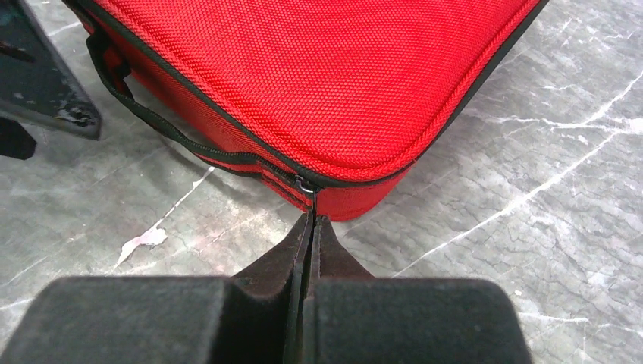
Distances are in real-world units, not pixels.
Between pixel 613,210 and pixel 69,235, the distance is 0.375 m.
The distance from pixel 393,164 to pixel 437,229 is 0.119 m.
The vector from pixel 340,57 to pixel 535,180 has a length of 0.192 m.
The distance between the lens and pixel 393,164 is 0.124 m.
